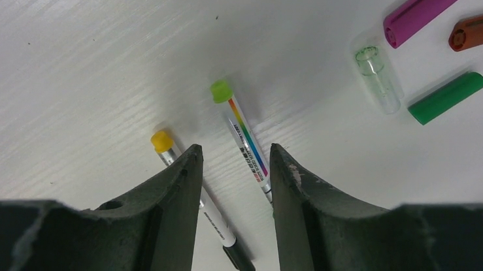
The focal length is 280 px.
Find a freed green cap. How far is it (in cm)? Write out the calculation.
Pixel: (221, 93)
Edge pixels: (216, 81), (225, 101)
Apparent span = sqrt((225 - 216)^2 + (101 - 81)^2) = 22 px
Real span: about 1.1 cm
Depth = focal length * real span / apparent span = 280 * 1.1 / 22 = 14.0 cm
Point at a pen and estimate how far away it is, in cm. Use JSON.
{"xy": [168, 151], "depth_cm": 15.1}
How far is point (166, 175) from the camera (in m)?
0.10
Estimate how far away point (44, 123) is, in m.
0.14
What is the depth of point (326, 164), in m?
0.18
